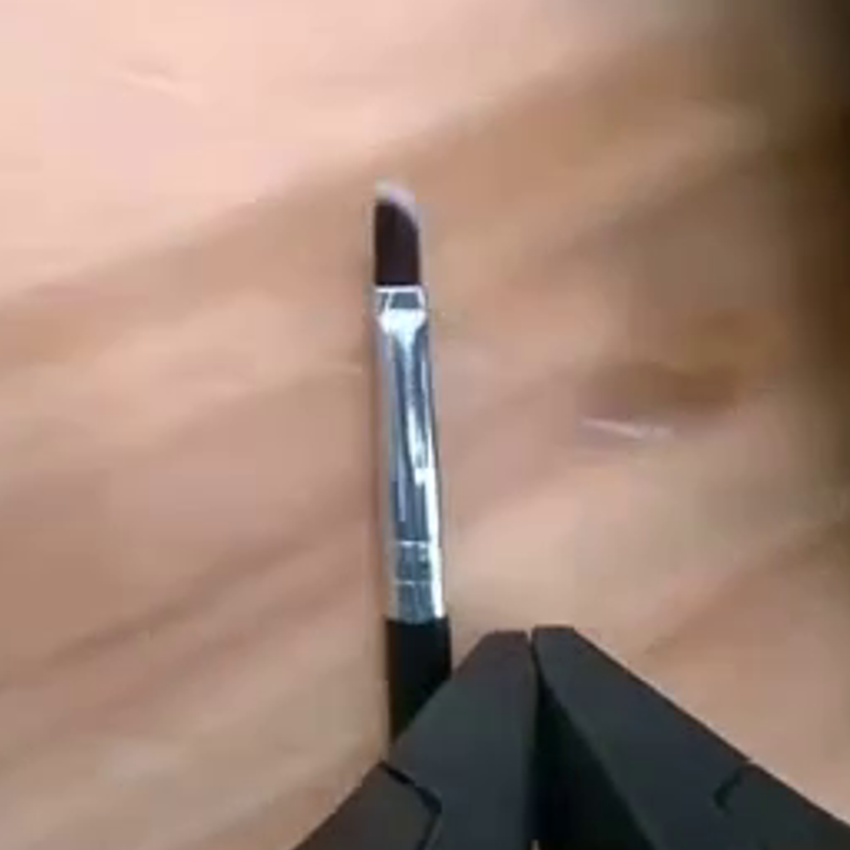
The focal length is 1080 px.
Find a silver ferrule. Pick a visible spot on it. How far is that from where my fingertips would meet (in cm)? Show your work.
Where the fingertips would meet: pixel (540, 662), depth ≈ 10.9 cm
Silver ferrule: pixel (403, 310), depth ≈ 10.0 cm
Forward = object depth − fingertip depth = 10.0 − 10.9 = -0.9 cm
Right of the fingertips ≈ -1.4 cm
Down from the fingertips ≈ -3.4 cm
Distance = √(forward² + right² + down²) = √((-0.9)² + (-1.4)² + (-3.4)²) = 3.8 cm
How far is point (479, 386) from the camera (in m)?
0.10
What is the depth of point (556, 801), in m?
0.09
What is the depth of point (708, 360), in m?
0.12
